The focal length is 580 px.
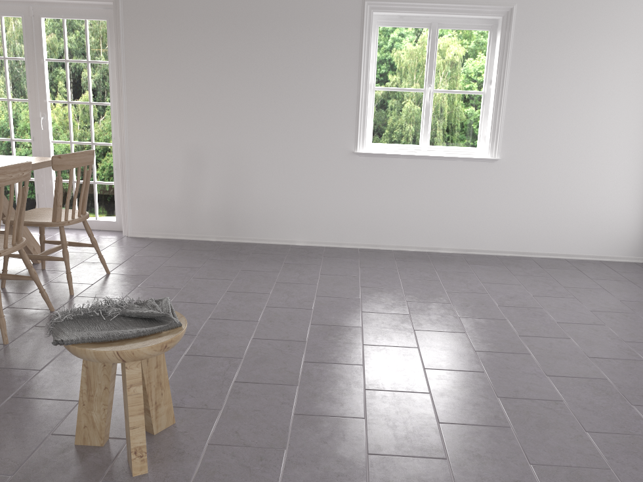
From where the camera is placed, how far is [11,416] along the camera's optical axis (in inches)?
92.9

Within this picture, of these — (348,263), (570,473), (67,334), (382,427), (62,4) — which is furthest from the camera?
(62,4)

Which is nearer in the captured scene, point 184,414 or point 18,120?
point 184,414

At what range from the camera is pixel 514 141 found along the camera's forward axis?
4.94 m

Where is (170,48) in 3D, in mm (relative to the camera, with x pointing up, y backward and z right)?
(1622, -4904, -1272)

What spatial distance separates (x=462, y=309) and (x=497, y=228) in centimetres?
159

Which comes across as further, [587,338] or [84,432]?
[587,338]

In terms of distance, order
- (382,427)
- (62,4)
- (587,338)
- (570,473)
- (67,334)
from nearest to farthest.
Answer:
1. (67,334)
2. (570,473)
3. (382,427)
4. (587,338)
5. (62,4)

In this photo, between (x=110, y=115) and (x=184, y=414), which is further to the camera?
(x=110, y=115)

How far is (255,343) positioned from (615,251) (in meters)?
3.58

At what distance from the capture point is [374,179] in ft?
16.7

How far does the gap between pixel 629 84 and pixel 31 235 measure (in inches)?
193

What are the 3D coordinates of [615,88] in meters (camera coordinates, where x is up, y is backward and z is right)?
(1.26, -4.79, 2.43)

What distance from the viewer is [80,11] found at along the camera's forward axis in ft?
16.6

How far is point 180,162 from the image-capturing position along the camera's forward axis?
16.8ft

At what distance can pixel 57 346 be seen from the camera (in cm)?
301

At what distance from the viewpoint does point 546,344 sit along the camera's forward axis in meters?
3.27

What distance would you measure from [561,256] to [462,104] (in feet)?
5.27

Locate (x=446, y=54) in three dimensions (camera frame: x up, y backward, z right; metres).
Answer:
(1.61, -5.00, 1.08)

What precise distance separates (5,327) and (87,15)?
3183 mm

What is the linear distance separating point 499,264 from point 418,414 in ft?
8.79

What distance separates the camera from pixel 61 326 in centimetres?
203

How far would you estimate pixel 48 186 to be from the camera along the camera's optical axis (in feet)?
17.9
